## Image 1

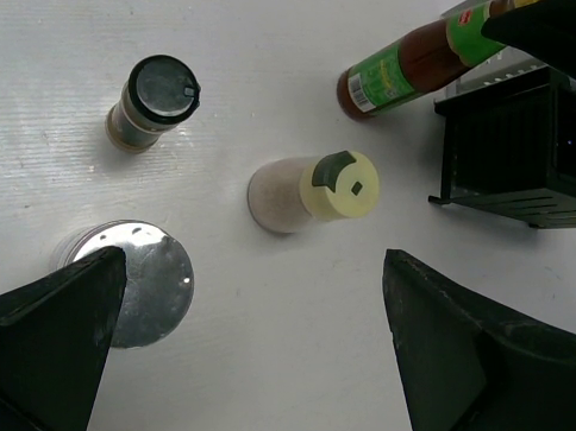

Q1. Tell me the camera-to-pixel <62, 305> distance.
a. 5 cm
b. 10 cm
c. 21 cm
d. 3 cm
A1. b

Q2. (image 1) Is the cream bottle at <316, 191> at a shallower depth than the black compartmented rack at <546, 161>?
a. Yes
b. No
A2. a

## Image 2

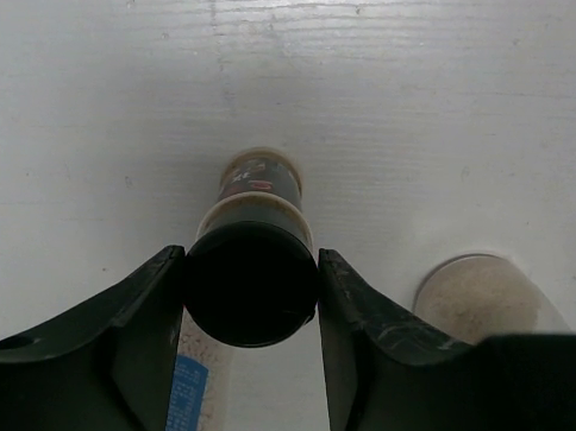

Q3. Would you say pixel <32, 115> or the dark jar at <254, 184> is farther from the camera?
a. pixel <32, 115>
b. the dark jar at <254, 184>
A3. a

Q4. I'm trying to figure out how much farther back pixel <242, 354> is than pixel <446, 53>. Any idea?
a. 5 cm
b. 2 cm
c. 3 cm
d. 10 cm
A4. a

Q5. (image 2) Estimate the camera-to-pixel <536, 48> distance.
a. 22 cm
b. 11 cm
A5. a

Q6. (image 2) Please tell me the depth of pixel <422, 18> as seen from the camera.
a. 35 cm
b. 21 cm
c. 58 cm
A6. b

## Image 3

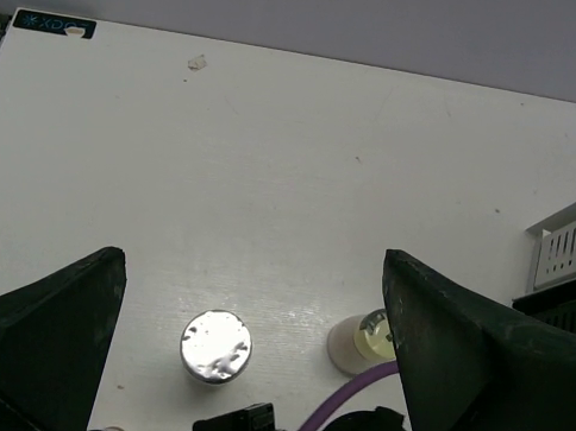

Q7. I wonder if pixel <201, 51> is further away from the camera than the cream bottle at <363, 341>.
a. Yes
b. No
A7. a

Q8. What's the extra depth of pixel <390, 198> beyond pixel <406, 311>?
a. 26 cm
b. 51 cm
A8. b

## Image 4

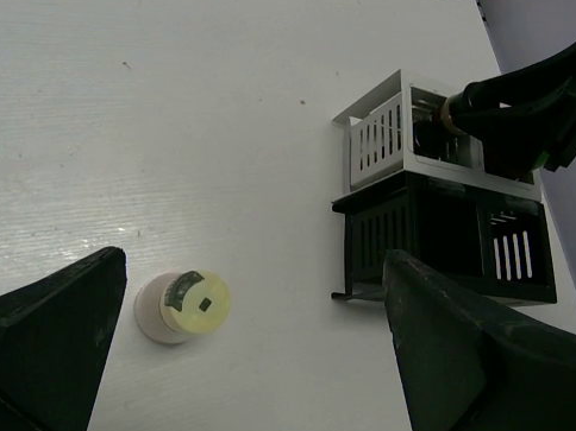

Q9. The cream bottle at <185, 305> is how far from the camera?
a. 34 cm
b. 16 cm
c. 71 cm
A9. a

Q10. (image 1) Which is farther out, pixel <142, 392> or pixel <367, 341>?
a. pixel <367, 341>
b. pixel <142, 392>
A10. a

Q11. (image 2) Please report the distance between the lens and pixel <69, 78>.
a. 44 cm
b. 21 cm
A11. b

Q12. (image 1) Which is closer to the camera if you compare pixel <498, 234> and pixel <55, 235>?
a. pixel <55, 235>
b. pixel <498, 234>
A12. a

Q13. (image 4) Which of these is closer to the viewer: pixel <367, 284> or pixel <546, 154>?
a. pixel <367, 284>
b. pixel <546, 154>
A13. b

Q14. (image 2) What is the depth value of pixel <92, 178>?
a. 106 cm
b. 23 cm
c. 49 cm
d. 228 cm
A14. b

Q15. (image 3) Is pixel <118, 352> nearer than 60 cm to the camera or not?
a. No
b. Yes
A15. b

